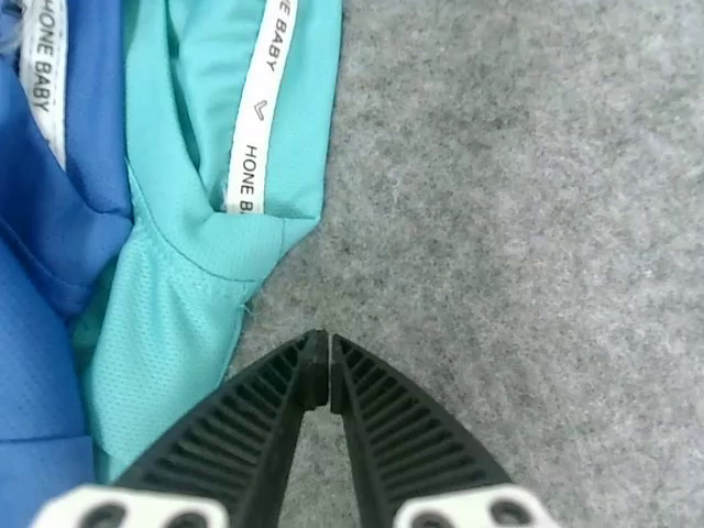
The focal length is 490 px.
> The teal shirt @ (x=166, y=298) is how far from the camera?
13.4 cm
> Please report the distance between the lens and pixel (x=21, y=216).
12.4 cm
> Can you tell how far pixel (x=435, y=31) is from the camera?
14.9 cm
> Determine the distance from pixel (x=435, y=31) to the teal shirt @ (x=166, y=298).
10.9 cm
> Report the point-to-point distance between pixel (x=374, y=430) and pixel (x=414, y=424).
0.7 cm
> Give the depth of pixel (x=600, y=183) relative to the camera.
14.5 cm
